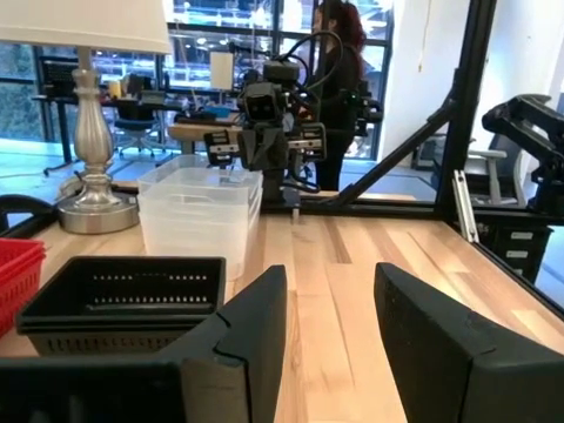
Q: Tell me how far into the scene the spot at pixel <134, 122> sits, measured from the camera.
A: 440.4 centimeters
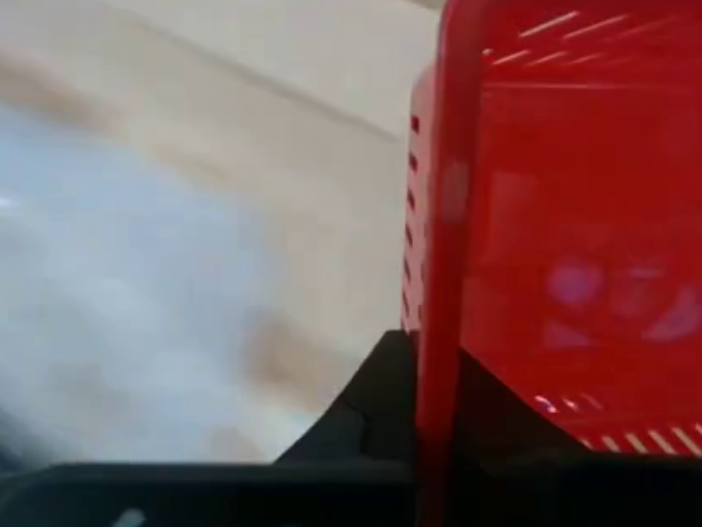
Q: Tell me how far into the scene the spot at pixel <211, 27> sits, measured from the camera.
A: 24.1 centimeters
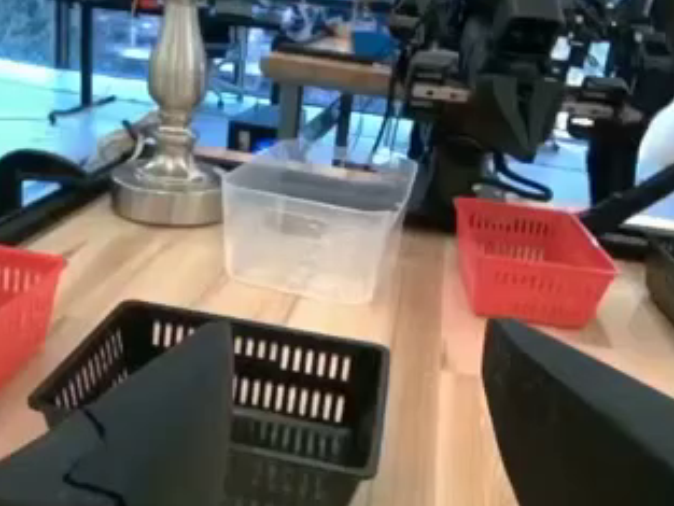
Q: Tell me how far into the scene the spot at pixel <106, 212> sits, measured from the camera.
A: 68.1 centimeters
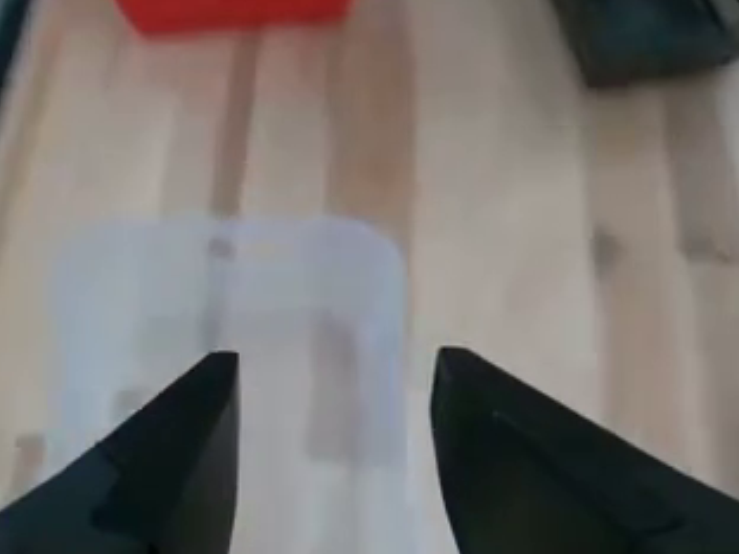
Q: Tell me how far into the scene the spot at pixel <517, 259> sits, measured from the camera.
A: 40.4 centimeters
